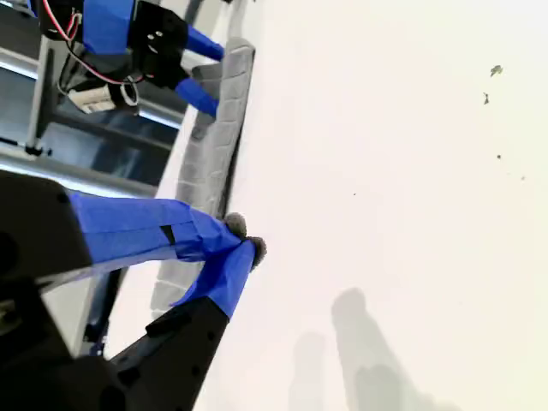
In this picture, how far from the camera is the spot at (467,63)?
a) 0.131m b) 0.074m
a

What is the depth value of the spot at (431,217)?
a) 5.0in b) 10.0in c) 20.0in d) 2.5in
a

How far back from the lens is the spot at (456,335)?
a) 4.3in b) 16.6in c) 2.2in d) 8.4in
a

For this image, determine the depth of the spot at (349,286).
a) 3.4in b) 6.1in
b

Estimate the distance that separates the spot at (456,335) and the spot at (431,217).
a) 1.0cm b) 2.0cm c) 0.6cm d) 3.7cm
d

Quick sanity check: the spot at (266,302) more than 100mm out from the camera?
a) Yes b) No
a

